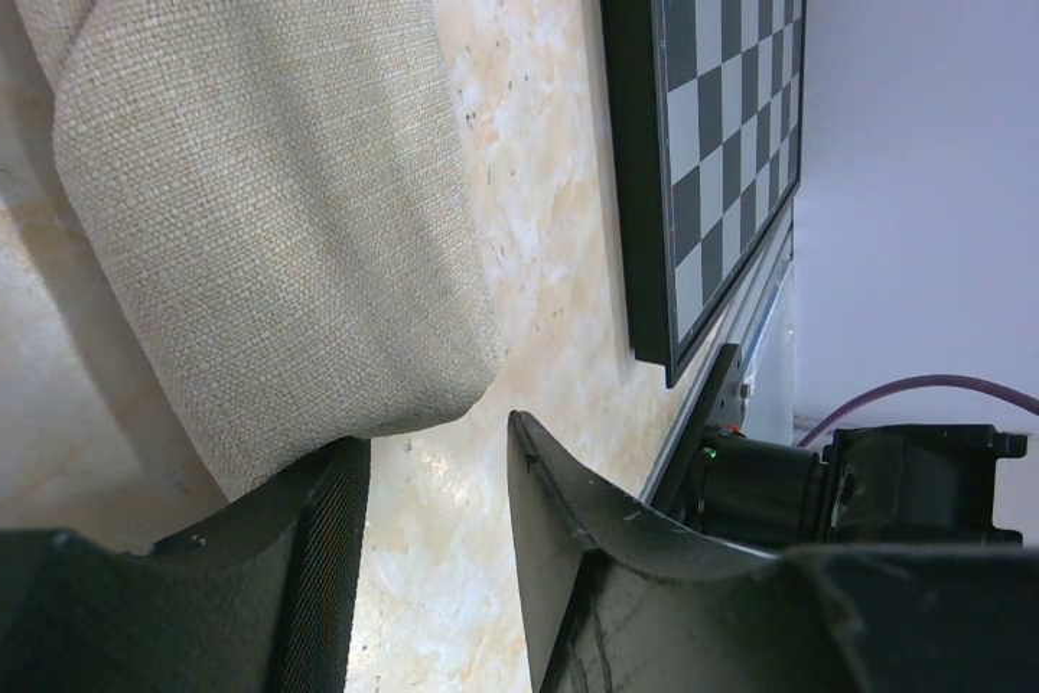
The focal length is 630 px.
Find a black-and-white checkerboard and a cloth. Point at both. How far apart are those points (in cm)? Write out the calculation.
Black-and-white checkerboard: pixel (730, 39), depth ~ 29.1 cm
Cloth: pixel (259, 147), depth ~ 9.9 cm
Gap in the image plane ~ 20.1 cm
Depth gap = 29.1 - 9.9 = 19.2 cm
Distance = sqrt(gap in the image plane**2 + depth gap**2) = sqrt(20.1**2 + 19.2**2) = 27.8 cm
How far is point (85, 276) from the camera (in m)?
0.10
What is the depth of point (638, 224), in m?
0.26
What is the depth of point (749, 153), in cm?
34.4
